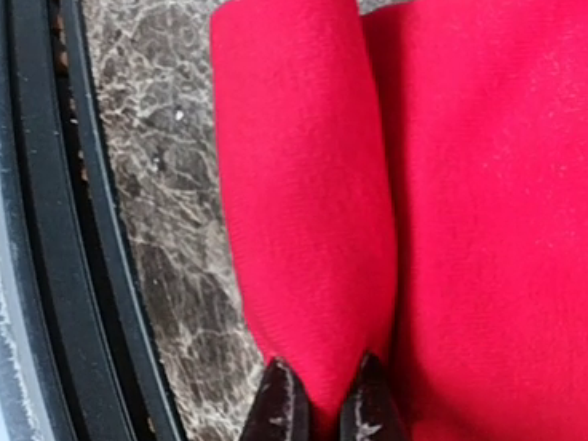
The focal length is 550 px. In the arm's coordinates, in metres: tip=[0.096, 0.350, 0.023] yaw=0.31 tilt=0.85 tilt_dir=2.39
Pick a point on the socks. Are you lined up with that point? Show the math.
Socks: pixel (574, 208)
Going straight down, the gripper lands at: (325, 386)
Gap right in the picture ≈ 0.036 m
Gap up in the picture ≈ 0.026 m
Picture right, in the arm's axes = (cos(yaw), sin(yaw)) = (cos(0.31), sin(0.31)) = (0.952, 0.305)
Picture up, in the arm's axes = (-sin(yaw), cos(yaw)) = (-0.305, 0.952)
Move = gap right × picture right + gap up × picture up = 0.036 × (0.952, 0.305) + 0.026 × (-0.305, 0.952) = (0.026, 0.036) m
Goal = tip + move = (0.096, 0.350) + (0.026, 0.036) = (0.122, 0.386) m
Length of the move = √(0.026² + 0.036²) = 0.044 m
Lined up (within 0.02 m)? 0.044 ≥ 0.02, so no
